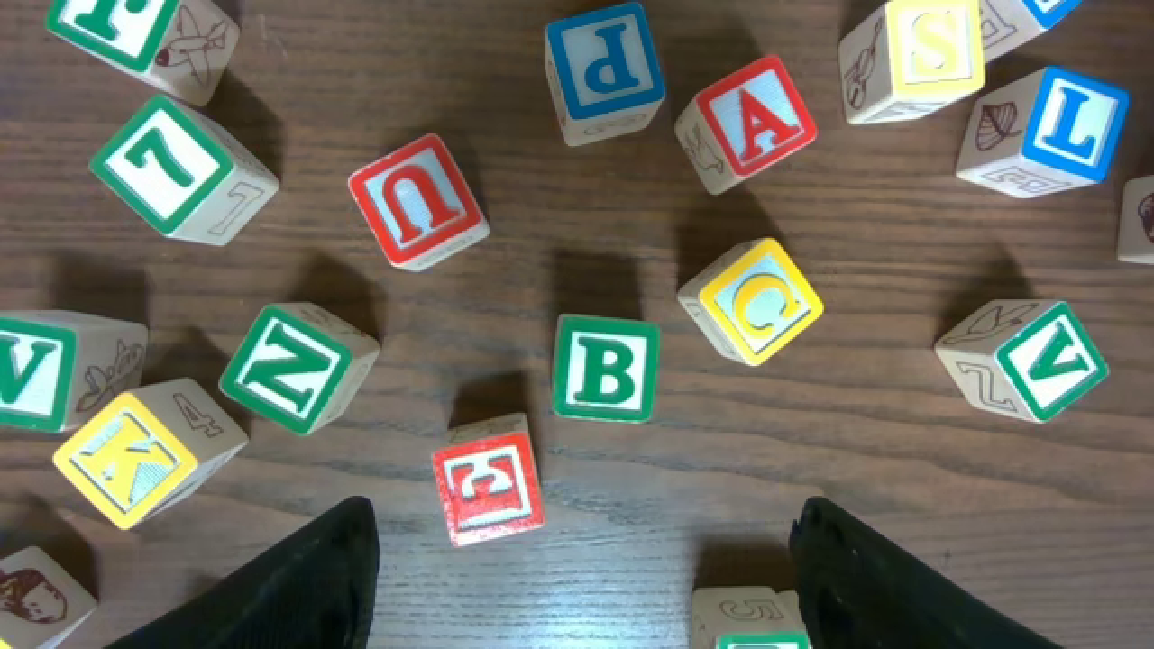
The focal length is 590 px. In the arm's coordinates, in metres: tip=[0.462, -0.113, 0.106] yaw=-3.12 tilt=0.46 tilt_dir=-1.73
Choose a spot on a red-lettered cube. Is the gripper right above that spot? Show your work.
Red-lettered cube: pixel (487, 484)
Where the gripper would land: (550, 419)
Error right in the image ≈ -0.019 m
Error up in the image ≈ -0.015 m
Image right, in the arm's axes = (cos(yaw), sin(yaw)) = (cos(-3.12), sin(-3.12)) = (-1.000, -0.022)
Image up, in the arm's axes = (-sin(yaw), cos(yaw)) = (0.022, -1.000)
Move = error right × image right + error up × image up = -0.019 × (-1.000, -0.022) + (-0.015) × (0.022, -1.000) = (0.019, 0.015) m
Target = tip + move = (0.462, -0.113) + (0.019, 0.015) = (0.481, -0.098) m
Length of the move = √(0.019² + 0.015²) = 0.024 m
Lined up (within 0.02 m)? 0.024 ≥ 0.02, so no
